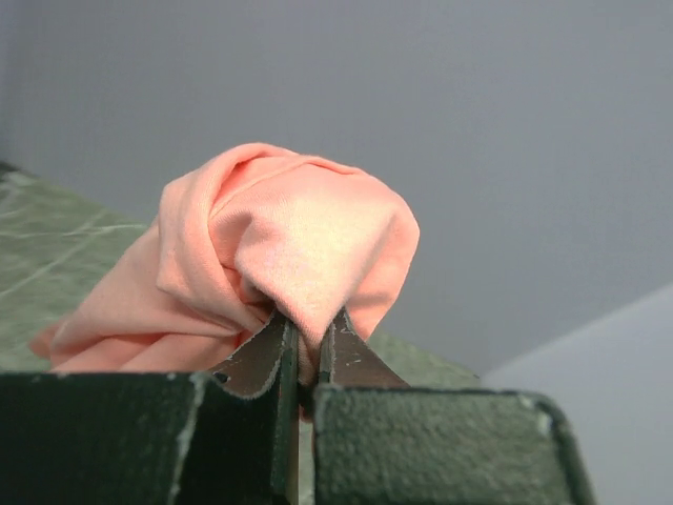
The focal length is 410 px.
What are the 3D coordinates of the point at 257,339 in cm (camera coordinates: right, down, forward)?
(-1.9, 2.0, 9.9)

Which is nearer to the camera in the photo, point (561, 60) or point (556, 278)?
point (561, 60)

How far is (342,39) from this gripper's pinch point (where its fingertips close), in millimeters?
485

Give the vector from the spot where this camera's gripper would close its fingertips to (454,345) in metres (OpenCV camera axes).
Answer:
(0.312, 0.213, 0.899)

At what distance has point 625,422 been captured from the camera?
2.709 ft

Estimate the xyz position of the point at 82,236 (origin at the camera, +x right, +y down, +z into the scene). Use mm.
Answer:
(-418, -31, 675)

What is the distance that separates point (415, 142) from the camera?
2.088 feet

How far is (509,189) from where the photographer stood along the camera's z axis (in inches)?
27.45

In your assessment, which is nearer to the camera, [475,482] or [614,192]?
[475,482]

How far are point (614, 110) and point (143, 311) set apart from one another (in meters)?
0.69

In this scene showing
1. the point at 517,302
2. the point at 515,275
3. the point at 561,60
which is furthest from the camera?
the point at 517,302

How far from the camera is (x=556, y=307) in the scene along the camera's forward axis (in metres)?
0.93

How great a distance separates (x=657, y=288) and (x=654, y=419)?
269 millimetres

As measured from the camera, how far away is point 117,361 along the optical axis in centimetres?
16.2

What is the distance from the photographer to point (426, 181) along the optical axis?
0.69m

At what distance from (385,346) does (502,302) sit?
28.5 centimetres

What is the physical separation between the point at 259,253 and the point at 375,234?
0.04 meters

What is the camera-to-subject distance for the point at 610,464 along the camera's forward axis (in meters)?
0.81

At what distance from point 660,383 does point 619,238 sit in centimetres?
30.5

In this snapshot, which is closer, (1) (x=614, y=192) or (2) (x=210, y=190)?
(2) (x=210, y=190)

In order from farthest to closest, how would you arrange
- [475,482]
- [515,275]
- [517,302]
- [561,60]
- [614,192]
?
[517,302], [515,275], [614,192], [561,60], [475,482]

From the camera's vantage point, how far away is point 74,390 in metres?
0.03

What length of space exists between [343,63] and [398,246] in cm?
47.6

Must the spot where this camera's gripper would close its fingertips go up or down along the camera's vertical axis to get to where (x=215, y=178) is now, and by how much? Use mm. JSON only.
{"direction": "up", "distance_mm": 43}

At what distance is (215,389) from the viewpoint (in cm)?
3.8

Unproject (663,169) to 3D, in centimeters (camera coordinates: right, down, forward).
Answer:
(53.3, -13.8, 66.1)

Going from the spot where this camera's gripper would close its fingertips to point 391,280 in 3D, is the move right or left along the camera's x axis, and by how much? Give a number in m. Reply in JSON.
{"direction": "right", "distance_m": 0.027}
